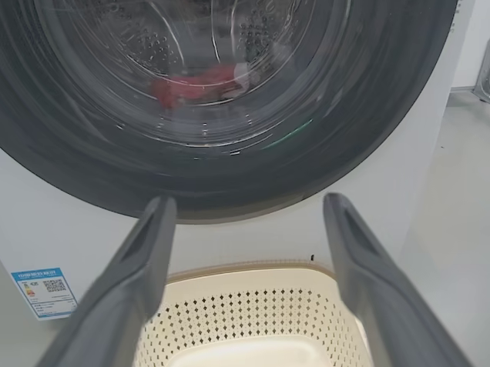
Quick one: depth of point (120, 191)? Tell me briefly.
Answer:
The depth is 396 mm.
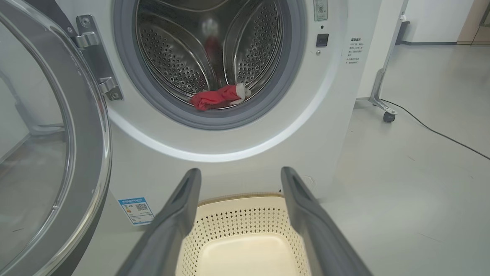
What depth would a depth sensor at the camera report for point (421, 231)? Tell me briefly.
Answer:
Roughly 593 mm from the viewpoint.
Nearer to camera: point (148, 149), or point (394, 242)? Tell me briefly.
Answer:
Point (148, 149) is in front.
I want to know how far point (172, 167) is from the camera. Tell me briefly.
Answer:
Roughly 421 mm from the viewpoint.
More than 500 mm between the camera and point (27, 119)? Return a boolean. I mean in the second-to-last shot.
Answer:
false
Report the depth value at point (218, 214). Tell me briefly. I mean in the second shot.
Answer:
452 mm from the camera.
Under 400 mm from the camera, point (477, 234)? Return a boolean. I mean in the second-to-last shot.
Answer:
false
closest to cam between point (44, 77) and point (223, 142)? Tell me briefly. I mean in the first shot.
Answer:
Point (44, 77), I think.
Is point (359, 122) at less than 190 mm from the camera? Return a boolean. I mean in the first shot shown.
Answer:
false
